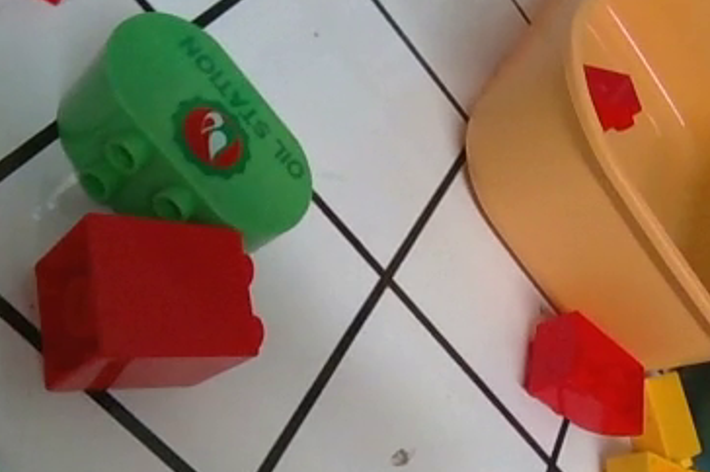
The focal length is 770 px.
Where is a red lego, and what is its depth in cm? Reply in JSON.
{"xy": [143, 297], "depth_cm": 16.4}
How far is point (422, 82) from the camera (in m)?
0.310
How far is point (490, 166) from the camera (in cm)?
29.4
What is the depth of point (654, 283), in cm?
28.2
